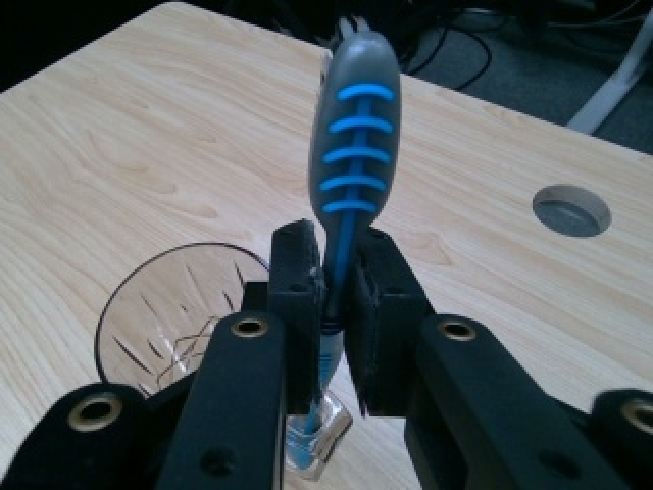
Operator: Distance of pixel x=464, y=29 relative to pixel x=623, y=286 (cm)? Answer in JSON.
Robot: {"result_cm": 170.0}
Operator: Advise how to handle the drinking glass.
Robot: Grip it gently, as it may break.
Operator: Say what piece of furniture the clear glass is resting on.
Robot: The clear glass is resting on a table.
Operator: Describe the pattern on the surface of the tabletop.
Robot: Light wood grain
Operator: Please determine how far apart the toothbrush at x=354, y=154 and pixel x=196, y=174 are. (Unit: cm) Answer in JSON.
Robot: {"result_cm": 32.2}
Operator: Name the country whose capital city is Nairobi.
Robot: Nairobi is the capital of Kenya.
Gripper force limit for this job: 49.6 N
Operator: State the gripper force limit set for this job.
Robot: 49.6 N
